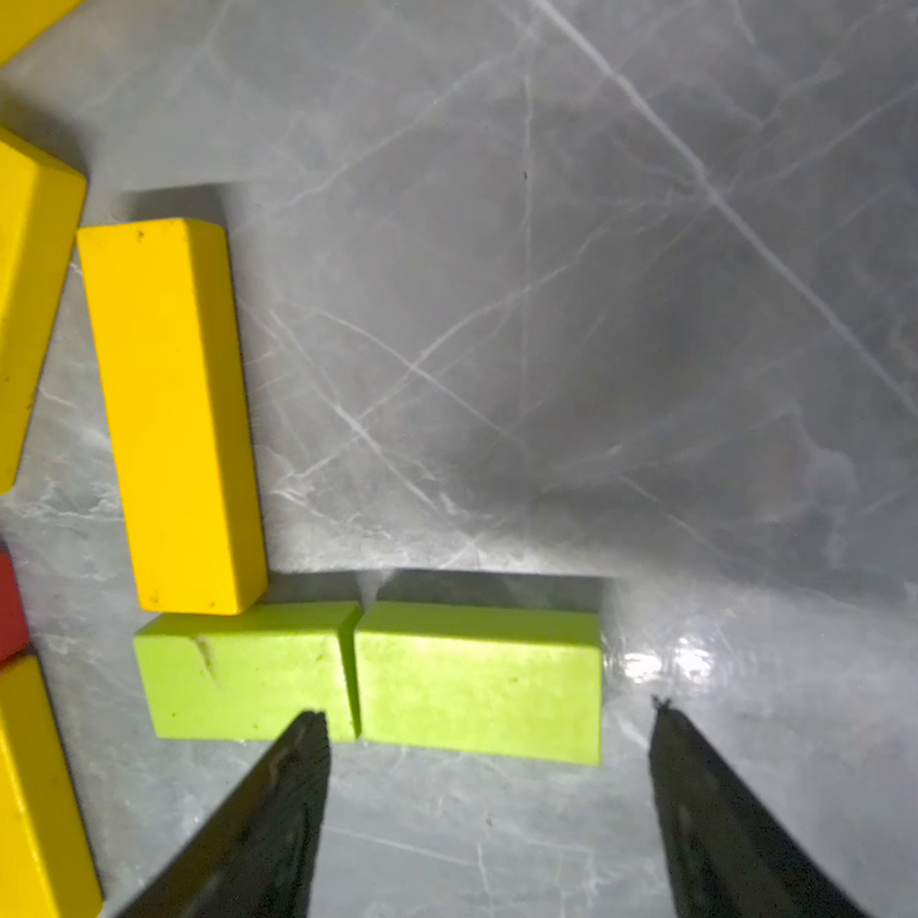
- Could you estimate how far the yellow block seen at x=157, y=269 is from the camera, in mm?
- 119 mm.
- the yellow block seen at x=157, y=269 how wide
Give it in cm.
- 3.3 cm.
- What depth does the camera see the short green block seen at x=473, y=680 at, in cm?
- 12.5 cm.
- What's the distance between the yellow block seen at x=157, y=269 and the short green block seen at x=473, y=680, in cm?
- 11.7 cm.
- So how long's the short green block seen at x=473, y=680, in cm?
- 5.9 cm.
